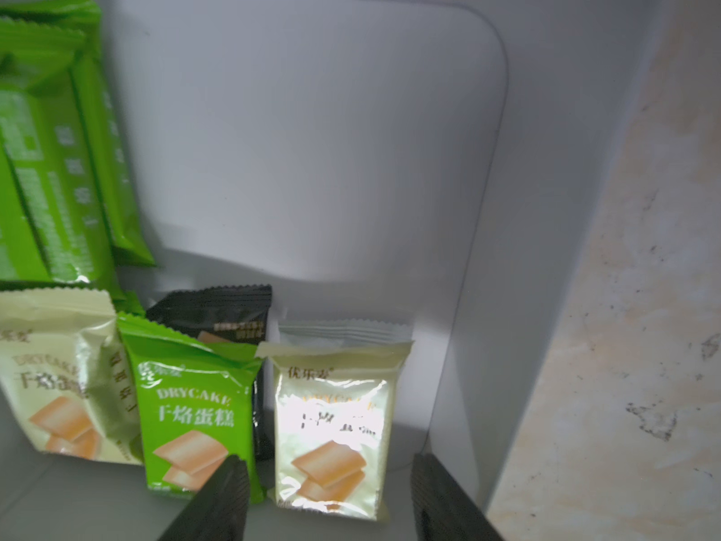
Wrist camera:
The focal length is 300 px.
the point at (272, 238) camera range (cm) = 12
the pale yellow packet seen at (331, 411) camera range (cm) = 10
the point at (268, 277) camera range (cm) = 12
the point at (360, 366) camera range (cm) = 10
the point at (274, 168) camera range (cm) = 11
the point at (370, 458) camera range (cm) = 11
